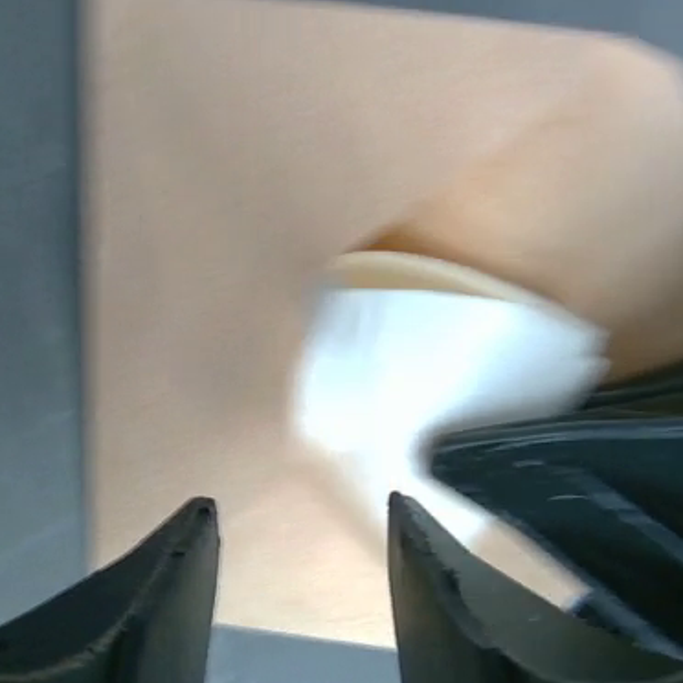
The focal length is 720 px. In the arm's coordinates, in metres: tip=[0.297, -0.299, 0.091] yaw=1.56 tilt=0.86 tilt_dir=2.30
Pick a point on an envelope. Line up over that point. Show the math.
Envelope: at (606, 201)
Going straight down, the gripper lands at: (139, 428)
Error right in the image ≈ 0.069 m
Error up in the image ≈ 0.061 m
Image right, in the arm's axes = (cos(yaw), sin(yaw)) = (cos(1.56), sin(1.56)) = (0.011, 1.000)
Image up, in the arm's axes = (-sin(yaw), cos(yaw)) = (-1.000, 0.011)
Move = error right · image right + error up · image up = 0.069 · (0.011, 1.000) + 0.061 · (-1.000, 0.011) = (-0.060, 0.070) m
New position = tip + move = (0.297, -0.299) + (-0.060, 0.070) = (0.237, -0.229) m
Length of the move = √((-0.060)² + 0.070²) = 0.092 m
Lined up already (within 0.02 m)? 0.092 ≥ 0.02, so no
